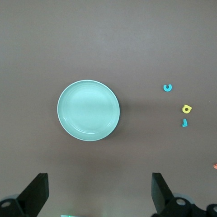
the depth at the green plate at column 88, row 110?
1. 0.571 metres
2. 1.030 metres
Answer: 1
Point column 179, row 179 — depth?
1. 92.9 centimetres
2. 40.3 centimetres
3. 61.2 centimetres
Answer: 3
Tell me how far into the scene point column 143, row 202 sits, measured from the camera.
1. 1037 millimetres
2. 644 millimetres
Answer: 2
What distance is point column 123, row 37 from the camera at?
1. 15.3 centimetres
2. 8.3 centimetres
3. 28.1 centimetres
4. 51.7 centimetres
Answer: 4
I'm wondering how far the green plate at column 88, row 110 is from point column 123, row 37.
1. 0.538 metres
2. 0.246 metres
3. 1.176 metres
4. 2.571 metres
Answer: 2
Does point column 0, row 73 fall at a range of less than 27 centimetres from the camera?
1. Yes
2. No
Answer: 2
